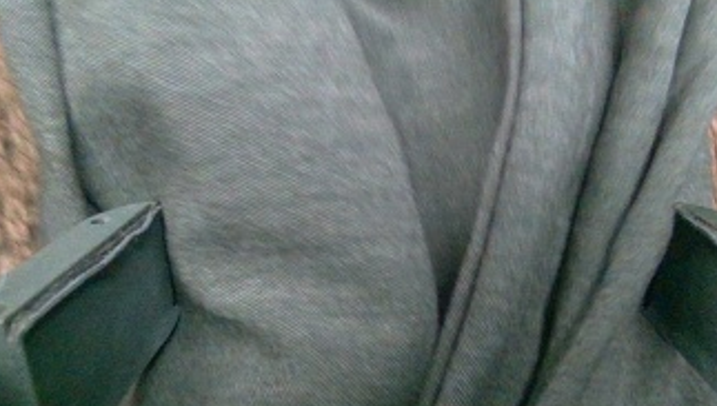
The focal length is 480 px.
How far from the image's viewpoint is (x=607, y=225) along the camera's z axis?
0.282ft

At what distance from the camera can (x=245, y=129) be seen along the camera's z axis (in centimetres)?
9.5

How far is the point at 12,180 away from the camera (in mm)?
148

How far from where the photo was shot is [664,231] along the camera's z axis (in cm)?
8.2

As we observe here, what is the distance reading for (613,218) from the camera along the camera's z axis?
86 millimetres

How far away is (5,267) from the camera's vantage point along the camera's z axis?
14.3cm
